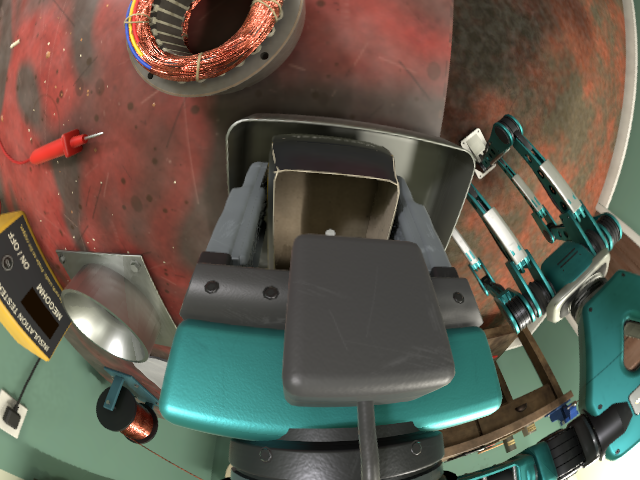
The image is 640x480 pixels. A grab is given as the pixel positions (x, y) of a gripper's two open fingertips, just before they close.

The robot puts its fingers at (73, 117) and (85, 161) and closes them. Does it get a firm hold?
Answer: Yes

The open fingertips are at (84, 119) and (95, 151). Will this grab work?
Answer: Yes

